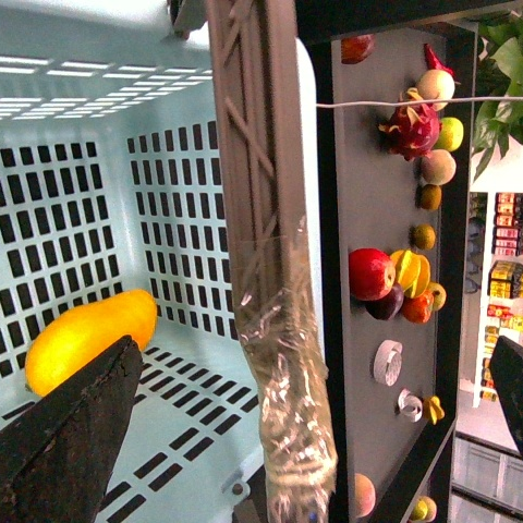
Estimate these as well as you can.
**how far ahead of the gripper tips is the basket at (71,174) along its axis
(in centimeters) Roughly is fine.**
approximately 28 cm

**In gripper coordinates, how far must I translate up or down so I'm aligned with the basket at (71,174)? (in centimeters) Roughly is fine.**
down 5 cm

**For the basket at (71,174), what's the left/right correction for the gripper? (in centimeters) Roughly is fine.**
left 18 cm

